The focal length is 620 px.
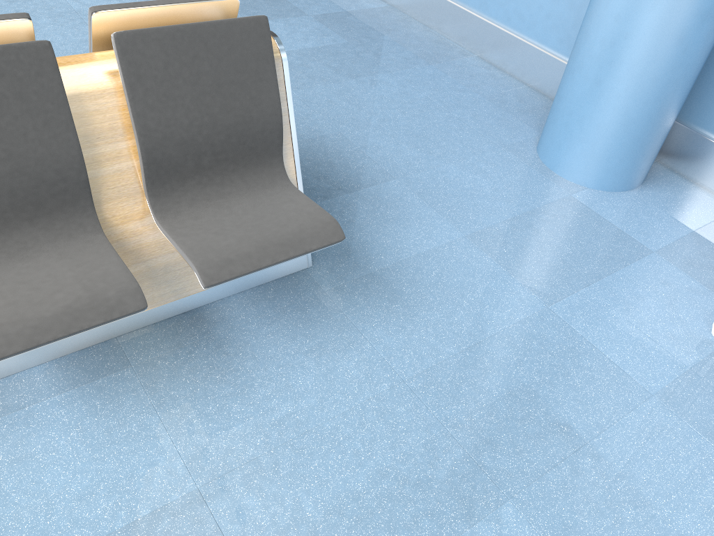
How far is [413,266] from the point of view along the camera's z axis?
8.27ft

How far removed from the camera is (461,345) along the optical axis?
7.31ft

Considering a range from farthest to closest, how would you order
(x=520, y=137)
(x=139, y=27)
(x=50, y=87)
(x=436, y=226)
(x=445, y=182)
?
(x=520, y=137), (x=445, y=182), (x=436, y=226), (x=139, y=27), (x=50, y=87)

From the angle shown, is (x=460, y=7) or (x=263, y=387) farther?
(x=460, y=7)

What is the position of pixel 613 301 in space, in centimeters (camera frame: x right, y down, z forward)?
(104, 14, 252)

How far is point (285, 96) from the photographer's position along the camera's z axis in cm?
216

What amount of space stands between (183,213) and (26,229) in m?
0.45

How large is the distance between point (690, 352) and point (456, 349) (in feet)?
3.04

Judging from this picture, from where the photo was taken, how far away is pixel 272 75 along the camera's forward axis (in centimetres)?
203

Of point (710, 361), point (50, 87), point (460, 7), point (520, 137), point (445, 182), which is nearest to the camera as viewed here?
point (50, 87)

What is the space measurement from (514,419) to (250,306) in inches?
39.0

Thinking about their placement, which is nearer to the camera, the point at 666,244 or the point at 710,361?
the point at 710,361

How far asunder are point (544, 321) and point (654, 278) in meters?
0.65

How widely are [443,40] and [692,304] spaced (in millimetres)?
2710

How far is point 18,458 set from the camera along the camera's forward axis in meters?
1.70

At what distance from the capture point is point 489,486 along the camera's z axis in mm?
1821

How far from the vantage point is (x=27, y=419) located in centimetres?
179

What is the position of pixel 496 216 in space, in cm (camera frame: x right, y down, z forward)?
(64, -24, 287)

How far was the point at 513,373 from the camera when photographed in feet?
7.09

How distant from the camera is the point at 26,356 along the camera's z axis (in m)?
1.90

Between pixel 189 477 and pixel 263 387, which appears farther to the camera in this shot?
pixel 263 387

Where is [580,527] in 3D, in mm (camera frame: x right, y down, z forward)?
(635, 738, 1758)

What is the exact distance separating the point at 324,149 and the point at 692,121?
1.96 m
